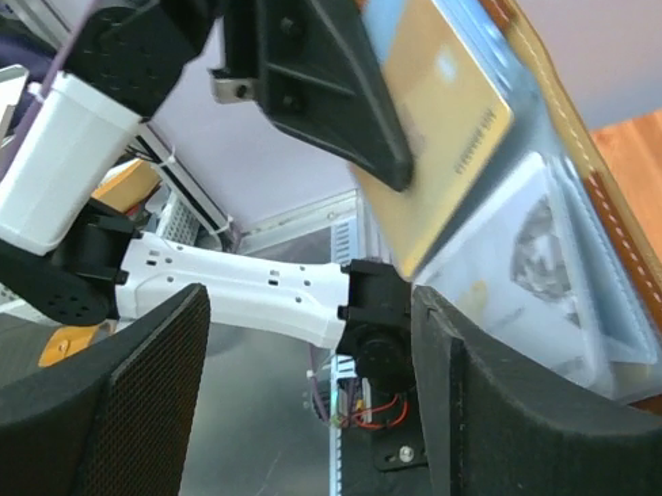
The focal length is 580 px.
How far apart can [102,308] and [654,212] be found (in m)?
0.546

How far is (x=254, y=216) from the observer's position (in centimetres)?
87.6

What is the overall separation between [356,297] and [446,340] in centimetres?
41.3

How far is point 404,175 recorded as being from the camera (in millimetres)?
182

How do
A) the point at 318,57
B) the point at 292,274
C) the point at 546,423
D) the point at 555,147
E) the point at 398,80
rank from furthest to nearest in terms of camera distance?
the point at 292,274 → the point at 318,57 → the point at 398,80 → the point at 555,147 → the point at 546,423

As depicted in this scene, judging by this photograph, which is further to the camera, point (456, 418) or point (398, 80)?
point (398, 80)

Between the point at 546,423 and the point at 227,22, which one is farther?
the point at 227,22

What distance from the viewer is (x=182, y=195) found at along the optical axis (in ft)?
2.670

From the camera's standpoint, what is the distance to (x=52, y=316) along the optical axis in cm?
48.0

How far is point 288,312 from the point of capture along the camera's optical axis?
498 mm

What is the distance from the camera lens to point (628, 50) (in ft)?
2.189

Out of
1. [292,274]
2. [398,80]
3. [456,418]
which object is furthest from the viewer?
[292,274]

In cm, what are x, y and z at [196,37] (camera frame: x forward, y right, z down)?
(30.7, -7.2, -11.3)

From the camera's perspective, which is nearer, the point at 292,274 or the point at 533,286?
the point at 533,286

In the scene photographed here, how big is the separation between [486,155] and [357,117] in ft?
0.202

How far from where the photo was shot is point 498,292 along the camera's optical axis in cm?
15.2

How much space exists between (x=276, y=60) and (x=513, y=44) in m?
0.108

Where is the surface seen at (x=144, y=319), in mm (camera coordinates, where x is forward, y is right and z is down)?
(117, -37, 14)

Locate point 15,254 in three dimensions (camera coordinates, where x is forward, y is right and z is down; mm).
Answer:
(434, -234, 4)

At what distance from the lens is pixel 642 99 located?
71.1 cm

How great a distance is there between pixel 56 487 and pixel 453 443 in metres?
0.061

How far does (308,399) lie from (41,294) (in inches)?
11.95

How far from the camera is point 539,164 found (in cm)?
13.1
